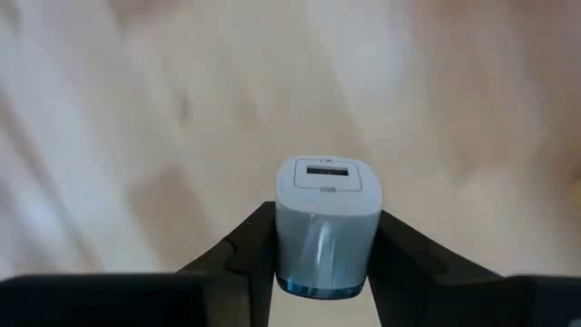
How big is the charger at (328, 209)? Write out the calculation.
Real span ≈ 4.2 cm
Edges: (328, 156), (328, 299)
Apparent span = 299 - 156 = 143 px
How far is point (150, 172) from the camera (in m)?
0.163
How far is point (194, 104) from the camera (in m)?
0.156
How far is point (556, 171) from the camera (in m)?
0.152
